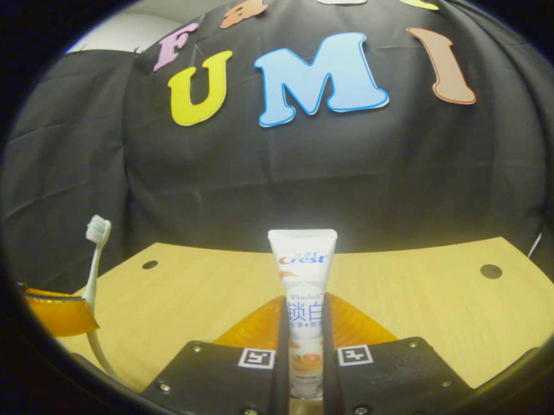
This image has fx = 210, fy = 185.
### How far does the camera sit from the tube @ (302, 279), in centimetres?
12.1 centimetres

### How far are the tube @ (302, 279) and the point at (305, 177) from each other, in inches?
17.3 inches

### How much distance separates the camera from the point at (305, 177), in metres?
0.534 metres

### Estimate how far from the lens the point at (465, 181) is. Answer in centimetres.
35.7 centimetres

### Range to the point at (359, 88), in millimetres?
405 millimetres

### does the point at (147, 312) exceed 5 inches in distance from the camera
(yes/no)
yes

